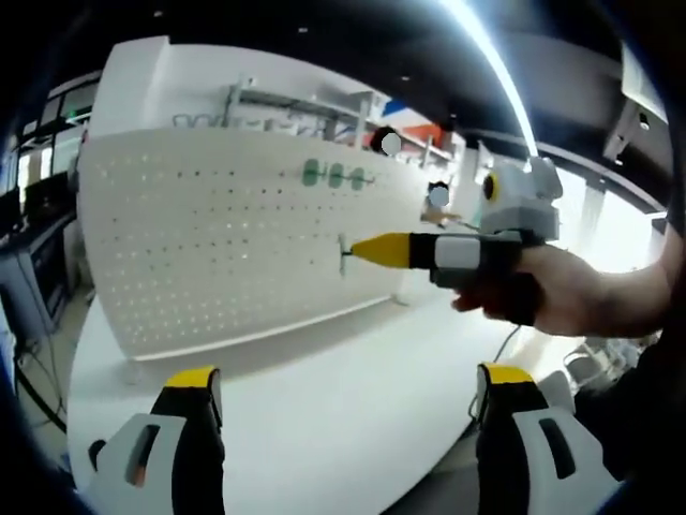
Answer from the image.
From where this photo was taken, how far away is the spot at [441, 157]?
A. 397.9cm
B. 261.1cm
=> A
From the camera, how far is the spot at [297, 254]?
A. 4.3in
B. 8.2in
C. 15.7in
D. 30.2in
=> C
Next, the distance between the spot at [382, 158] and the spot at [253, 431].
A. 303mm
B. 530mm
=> B
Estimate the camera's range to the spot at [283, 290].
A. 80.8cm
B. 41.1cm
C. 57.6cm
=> B
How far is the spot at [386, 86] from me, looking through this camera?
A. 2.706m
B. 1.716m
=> A
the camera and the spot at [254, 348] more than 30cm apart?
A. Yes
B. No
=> A
